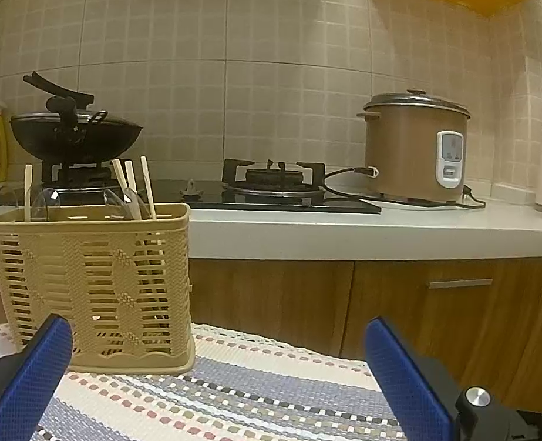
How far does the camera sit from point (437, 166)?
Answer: 73.5 centimetres
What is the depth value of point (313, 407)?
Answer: 26.7 centimetres
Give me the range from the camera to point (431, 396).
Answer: 7.5 centimetres
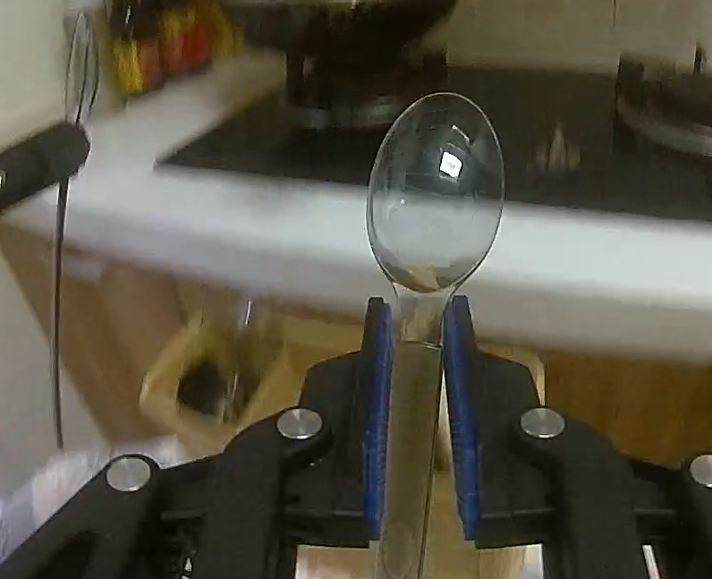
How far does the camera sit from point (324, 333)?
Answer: 29.3 centimetres
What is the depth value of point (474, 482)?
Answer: 7.6 centimetres
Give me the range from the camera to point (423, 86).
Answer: 62.5 centimetres
